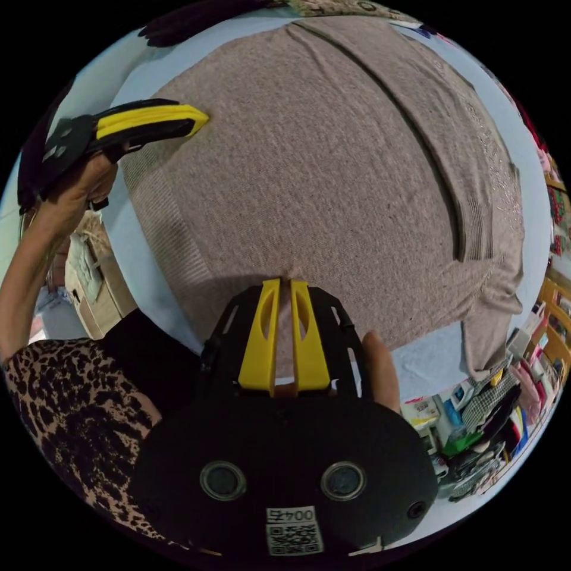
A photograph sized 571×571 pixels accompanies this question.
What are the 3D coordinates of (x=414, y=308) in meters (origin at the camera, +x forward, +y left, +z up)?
(0.153, -0.144, -0.022)

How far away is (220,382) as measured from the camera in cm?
5.8

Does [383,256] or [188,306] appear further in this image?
[188,306]

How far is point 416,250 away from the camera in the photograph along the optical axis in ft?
0.43

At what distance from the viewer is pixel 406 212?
0.12 meters

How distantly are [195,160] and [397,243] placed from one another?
8.63 inches

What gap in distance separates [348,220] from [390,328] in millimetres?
128

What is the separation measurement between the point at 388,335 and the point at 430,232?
12.2cm

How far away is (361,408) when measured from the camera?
0.04 m

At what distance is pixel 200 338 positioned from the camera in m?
0.21

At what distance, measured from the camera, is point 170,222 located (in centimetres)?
15.3

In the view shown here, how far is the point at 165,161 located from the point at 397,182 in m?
0.25

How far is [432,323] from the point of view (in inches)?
6.14

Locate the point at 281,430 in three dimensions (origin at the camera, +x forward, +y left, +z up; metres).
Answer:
(0.041, 0.001, -0.044)

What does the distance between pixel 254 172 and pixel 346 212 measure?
90mm

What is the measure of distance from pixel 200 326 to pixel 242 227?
144 millimetres

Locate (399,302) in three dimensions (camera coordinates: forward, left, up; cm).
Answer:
(15.3, -12.3, -1.5)

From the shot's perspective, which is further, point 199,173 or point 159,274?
point 159,274

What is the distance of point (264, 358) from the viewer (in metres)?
0.07

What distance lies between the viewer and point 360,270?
0.15 metres
